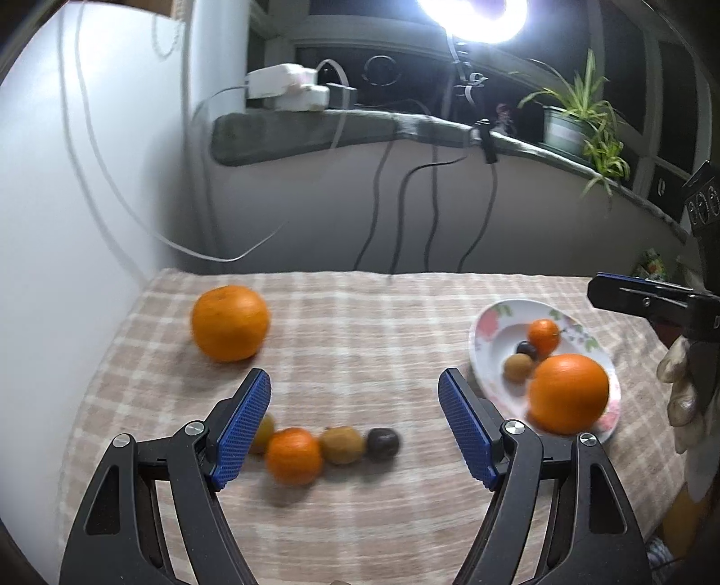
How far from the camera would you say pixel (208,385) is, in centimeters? 20.3 cm
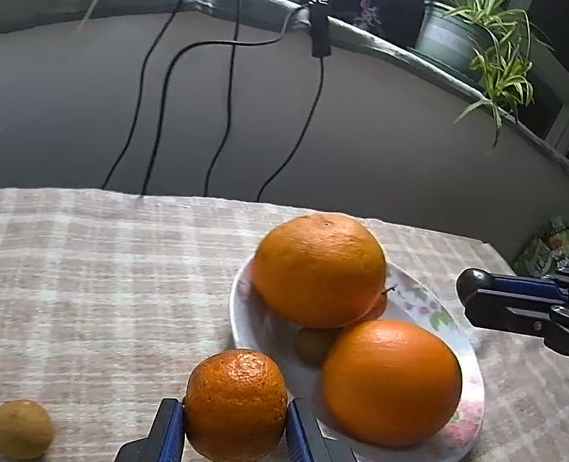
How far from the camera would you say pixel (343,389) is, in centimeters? 17.0 cm
